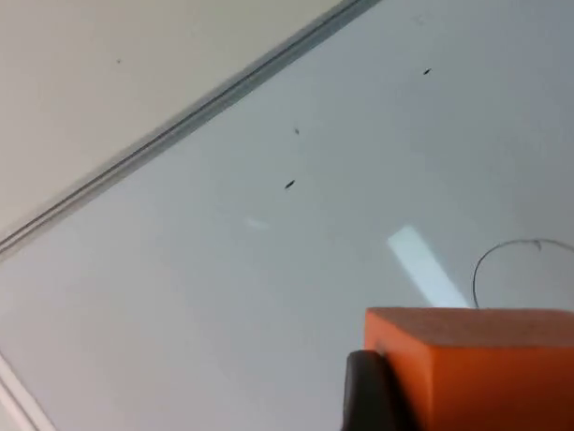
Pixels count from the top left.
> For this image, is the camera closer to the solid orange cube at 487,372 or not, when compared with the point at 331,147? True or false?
True
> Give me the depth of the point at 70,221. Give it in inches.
15.9 inches.
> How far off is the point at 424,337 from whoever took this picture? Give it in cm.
Its depth is about 9.9 centimetres.
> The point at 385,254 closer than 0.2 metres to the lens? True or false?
False
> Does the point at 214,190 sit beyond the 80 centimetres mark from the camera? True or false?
False
